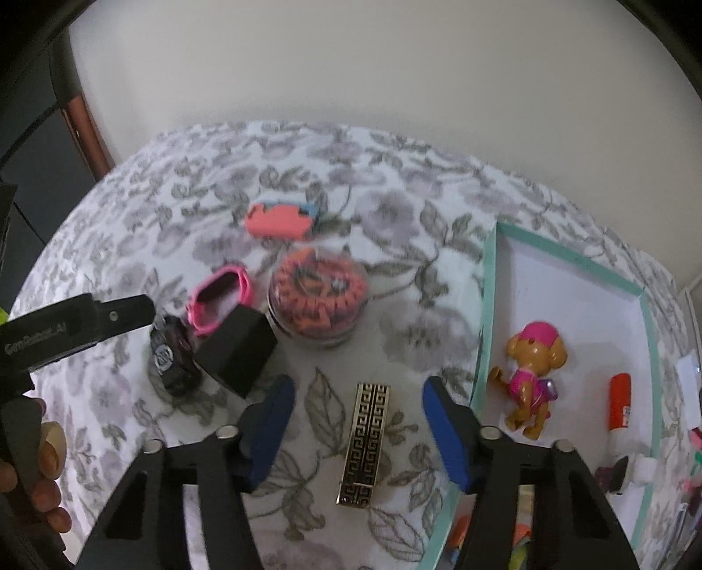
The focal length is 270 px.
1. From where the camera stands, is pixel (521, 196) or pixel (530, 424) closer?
pixel (530, 424)
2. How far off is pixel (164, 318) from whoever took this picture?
188 mm
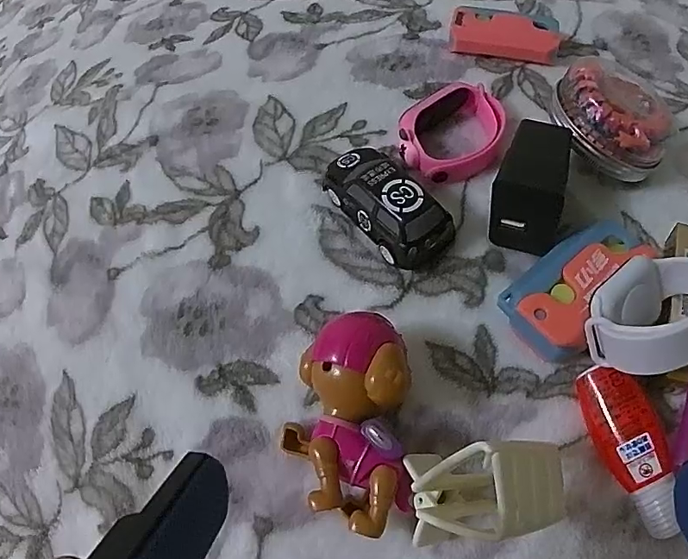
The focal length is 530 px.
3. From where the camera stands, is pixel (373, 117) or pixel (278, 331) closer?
pixel (278, 331)
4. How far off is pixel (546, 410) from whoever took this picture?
202 mm
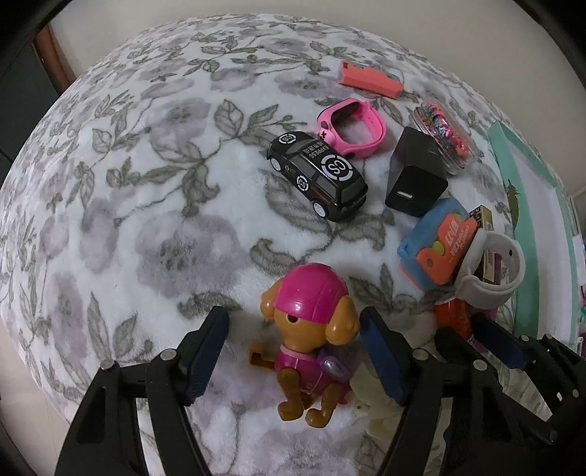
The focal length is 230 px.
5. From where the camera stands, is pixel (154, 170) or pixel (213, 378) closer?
pixel (213, 378)
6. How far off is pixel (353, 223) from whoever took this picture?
140 mm
